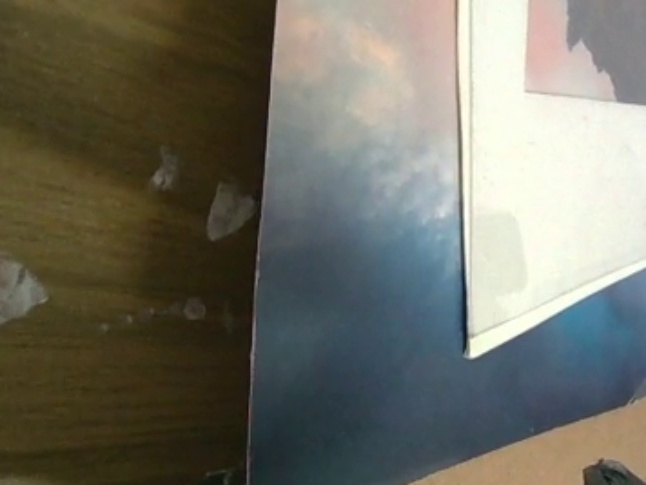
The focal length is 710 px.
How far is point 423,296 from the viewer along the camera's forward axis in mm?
133

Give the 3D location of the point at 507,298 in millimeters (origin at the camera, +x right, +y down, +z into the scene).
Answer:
(41, 13, 155)

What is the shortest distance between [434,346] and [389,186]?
0.113 feet

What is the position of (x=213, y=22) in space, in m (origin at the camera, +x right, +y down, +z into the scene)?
(-0.015, -0.030, 0.101)

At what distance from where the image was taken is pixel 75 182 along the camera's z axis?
0.09 metres

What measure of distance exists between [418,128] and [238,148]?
37 millimetres

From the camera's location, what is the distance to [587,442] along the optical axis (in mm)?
207

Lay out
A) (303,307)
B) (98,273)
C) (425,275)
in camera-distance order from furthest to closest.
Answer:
1. (425,275)
2. (303,307)
3. (98,273)

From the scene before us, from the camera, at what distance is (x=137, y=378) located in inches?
3.80

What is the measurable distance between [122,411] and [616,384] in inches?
6.53

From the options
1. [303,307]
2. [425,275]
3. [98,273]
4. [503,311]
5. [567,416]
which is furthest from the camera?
[567,416]

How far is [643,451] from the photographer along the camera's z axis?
24.4cm

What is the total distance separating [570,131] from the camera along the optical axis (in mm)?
174

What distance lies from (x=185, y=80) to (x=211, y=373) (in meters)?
0.04

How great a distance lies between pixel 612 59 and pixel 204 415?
0.15 meters

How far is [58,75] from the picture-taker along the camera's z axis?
0.09 m

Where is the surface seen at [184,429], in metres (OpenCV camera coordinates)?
(-0.019, 0.026, 0.103)

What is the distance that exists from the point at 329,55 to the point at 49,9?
4.1cm

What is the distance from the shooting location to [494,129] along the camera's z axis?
14.6cm

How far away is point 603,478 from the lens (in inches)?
3.19

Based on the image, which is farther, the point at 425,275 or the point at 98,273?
the point at 425,275

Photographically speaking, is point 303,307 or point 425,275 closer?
point 303,307

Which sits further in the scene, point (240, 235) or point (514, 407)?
point (514, 407)
